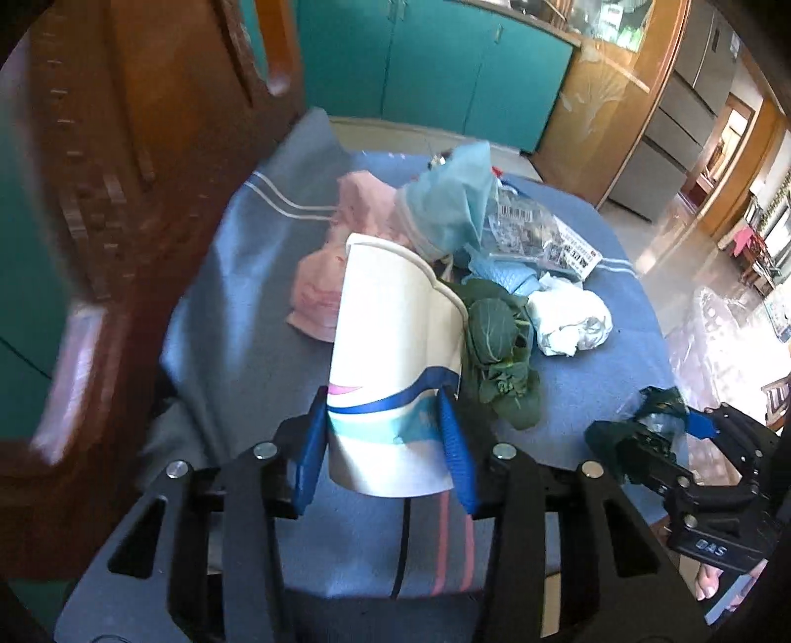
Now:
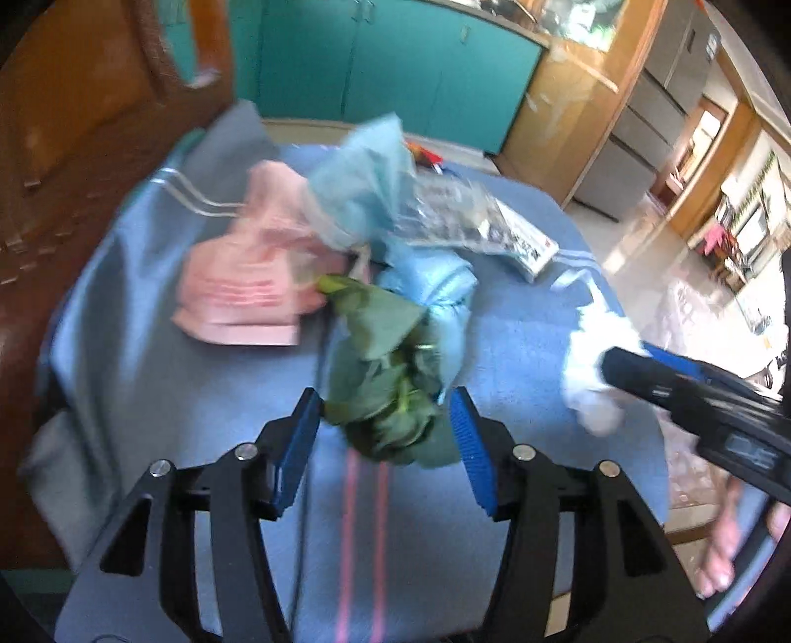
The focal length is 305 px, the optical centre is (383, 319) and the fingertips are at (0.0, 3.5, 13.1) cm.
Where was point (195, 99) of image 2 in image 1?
[275, 107]
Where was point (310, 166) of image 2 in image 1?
[389, 177]
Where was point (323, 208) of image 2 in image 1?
[419, 227]
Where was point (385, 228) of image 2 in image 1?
[469, 243]
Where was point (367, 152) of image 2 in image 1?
[462, 185]
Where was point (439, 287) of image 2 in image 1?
[514, 291]
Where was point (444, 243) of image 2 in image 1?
[517, 257]
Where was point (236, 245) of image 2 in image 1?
[342, 258]
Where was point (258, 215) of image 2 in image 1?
[353, 226]
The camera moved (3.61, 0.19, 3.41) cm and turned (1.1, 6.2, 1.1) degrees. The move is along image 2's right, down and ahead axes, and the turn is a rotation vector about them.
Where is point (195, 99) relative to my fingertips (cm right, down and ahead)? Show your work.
Match in image 1: (275, 107)
Lens distortion: too large to triangulate
Depth ≈ 16.1 cm
Right of the camera ≈ -15.2 cm
Down from the camera ≈ -17.8 cm
Offset = (right, down, depth) - fingertips = (-15.2, -17.8, 16.1) - (0.0, 3.5, 13.1) = (-15.2, -21.3, 3.0) cm
Would the fingertips close on that exact spot? no
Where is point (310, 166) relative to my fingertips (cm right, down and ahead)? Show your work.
Match in image 1: (389, 177)
Lens distortion: too large to triangulate
Depth ≈ 26.1 cm
Right of the camera ≈ -7.0 cm
Down from the camera ≈ -14.7 cm
Offset = (right, down, depth) - fingertips = (-7.0, -14.7, 26.1) - (0.0, 3.5, 13.1) = (-7.0, -18.2, 13.0) cm
Would the fingertips close on that exact spot? no
